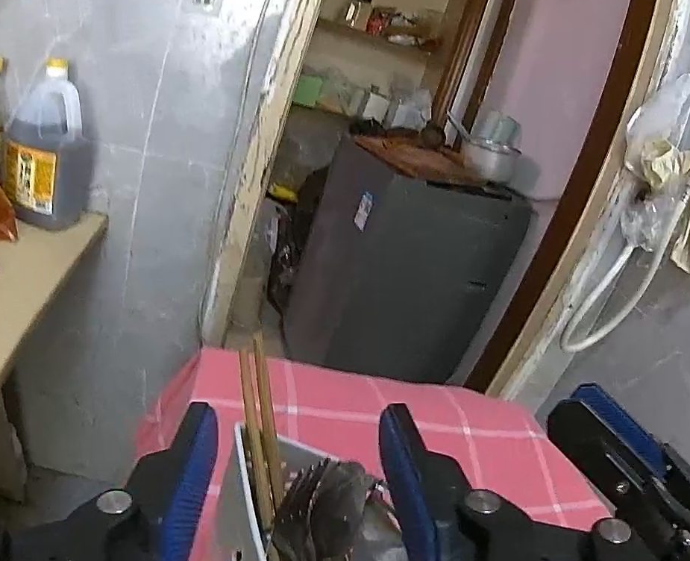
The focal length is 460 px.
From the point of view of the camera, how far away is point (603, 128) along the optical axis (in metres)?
0.87

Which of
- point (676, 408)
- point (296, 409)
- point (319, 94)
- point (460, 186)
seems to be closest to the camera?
point (296, 409)

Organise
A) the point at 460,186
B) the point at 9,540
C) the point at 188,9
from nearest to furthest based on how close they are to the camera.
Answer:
the point at 9,540 → the point at 188,9 → the point at 460,186

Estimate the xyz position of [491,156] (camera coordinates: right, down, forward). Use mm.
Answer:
(453, -379, 1327)

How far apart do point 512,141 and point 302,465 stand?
4.955 ft

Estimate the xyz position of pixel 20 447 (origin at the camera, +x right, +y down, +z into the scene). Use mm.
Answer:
(-742, 387, 816)

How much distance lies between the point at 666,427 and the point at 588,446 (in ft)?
2.75

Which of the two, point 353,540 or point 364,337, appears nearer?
point 353,540

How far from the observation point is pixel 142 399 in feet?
2.90

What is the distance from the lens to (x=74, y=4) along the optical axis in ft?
1.68

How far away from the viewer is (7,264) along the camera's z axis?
1.553 ft

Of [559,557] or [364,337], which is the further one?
[364,337]

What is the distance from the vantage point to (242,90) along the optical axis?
644 mm

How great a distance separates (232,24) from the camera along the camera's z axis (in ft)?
1.93

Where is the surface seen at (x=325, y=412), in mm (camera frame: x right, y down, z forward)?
(-19, 134, 457)

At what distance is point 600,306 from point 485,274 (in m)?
0.45

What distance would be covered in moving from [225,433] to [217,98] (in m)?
0.49

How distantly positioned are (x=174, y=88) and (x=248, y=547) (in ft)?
2.11

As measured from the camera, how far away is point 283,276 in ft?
6.05

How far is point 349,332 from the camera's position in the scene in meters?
1.35

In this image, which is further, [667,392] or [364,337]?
[364,337]

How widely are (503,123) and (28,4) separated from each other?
56.56 inches

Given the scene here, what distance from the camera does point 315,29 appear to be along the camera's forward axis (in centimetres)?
181.1
